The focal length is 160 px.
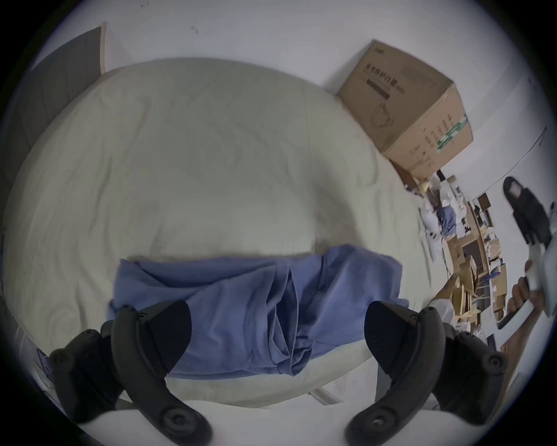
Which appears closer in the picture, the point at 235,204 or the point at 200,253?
the point at 200,253

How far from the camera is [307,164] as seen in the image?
0.33 meters

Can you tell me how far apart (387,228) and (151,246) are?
476 millimetres

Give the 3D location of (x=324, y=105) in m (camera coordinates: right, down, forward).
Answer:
(0.199, -0.517, 0.582)

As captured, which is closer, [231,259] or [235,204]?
[231,259]

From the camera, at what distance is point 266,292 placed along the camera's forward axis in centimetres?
17.6

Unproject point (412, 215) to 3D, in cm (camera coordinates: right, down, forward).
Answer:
(48.3, -3.2, 47.1)

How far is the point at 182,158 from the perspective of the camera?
229 millimetres

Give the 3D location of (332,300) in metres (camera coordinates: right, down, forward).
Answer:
(0.069, 0.099, 0.191)

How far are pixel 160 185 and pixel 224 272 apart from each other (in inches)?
6.24

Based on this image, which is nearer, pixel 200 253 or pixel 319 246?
pixel 200 253

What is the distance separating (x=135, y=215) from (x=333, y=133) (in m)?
0.55

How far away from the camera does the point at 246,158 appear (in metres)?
0.28

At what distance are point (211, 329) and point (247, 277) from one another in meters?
0.07

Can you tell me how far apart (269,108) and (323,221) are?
348mm

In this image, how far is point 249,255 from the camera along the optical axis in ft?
0.69

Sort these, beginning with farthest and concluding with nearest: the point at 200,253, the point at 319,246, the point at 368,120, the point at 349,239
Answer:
the point at 368,120 → the point at 349,239 → the point at 319,246 → the point at 200,253

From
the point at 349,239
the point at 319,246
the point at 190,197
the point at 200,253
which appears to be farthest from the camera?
the point at 349,239

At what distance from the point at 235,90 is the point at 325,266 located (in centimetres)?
52.6

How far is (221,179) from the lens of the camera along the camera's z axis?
0.787 feet

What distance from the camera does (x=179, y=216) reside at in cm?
19.5

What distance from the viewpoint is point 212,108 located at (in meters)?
0.31

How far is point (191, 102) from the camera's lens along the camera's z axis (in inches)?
11.57
